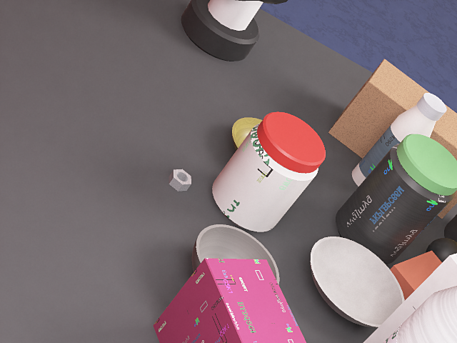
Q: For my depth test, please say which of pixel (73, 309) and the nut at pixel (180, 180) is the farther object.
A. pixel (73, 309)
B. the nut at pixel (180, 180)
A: B
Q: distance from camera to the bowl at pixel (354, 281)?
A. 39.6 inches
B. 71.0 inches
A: A
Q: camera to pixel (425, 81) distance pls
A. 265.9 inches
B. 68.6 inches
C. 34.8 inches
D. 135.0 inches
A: D
